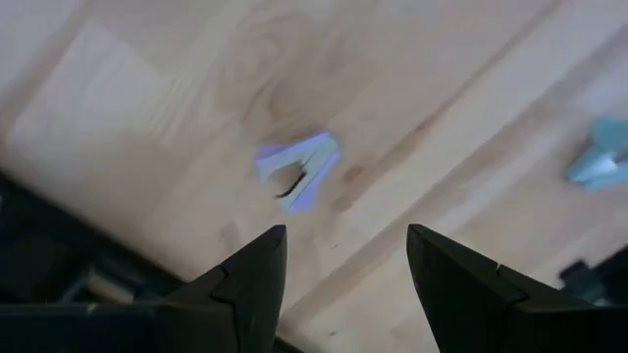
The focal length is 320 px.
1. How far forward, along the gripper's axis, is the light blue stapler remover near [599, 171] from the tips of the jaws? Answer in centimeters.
12.5 centimeters
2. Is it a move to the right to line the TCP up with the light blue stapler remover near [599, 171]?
yep
